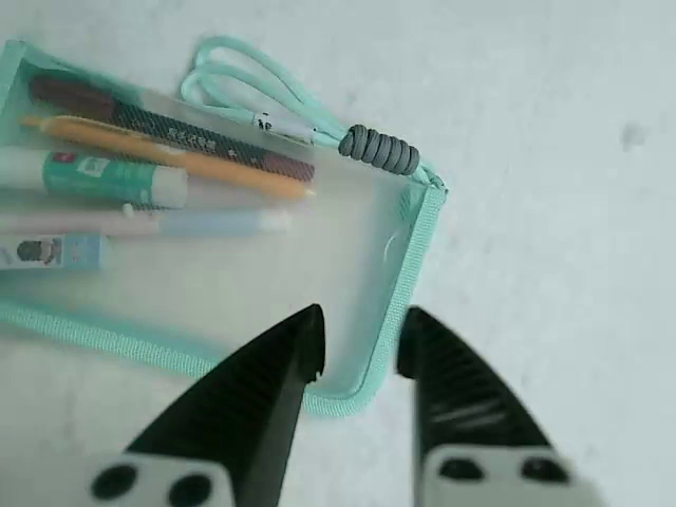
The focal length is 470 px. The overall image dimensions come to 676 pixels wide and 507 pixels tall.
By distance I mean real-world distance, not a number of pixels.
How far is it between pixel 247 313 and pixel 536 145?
19.0 cm

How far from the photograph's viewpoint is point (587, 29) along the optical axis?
0.289m

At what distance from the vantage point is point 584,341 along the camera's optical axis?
0.277 meters

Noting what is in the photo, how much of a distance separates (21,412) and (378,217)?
200mm

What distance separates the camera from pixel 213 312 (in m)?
0.244

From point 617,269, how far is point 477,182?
0.327 feet

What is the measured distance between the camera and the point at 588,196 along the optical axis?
11.13 inches

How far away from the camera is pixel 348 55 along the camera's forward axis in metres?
0.265

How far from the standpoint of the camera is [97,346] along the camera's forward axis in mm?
230

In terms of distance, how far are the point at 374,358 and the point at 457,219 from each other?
91 mm

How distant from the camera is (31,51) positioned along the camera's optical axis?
0.239 m

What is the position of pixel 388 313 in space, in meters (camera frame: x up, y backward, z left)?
(-0.032, -0.258, -0.022)

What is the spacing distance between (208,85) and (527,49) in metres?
0.184

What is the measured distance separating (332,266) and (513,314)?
0.107 meters

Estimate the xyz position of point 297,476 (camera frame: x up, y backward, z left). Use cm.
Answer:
(-11.4, -24.5, 2.6)

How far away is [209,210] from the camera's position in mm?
247

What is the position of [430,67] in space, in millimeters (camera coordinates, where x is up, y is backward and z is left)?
(106, -271, -47)

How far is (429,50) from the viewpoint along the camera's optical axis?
0.272 meters
